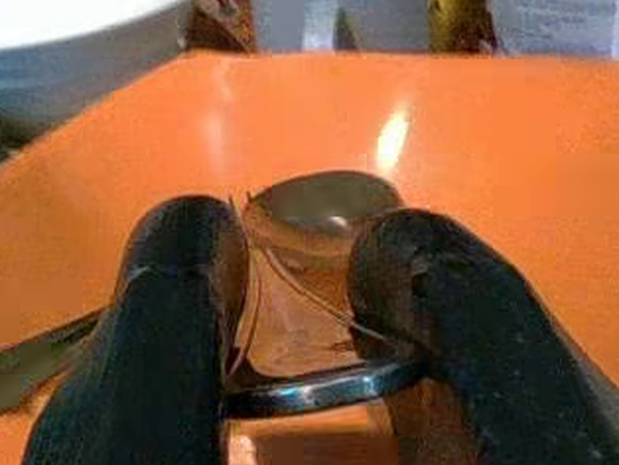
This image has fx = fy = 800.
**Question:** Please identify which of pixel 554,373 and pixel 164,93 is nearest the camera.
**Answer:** pixel 554,373

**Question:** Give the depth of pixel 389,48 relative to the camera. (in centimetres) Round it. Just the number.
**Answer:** 32

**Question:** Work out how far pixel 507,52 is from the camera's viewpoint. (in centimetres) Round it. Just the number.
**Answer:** 38

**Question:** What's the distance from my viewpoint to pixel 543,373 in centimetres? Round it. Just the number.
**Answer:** 7

